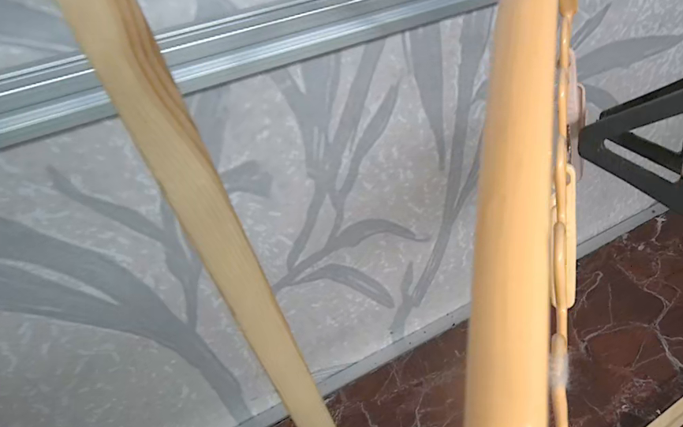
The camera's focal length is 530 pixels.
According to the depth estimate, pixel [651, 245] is 703 millimetres from the camera.
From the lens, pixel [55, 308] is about 518 millimetres away.
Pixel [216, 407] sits 648 millimetres from the camera.
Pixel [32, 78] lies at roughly 407 millimetres from the camera.
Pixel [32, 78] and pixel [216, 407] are 370 millimetres apart.
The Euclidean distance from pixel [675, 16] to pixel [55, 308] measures 705 millimetres.
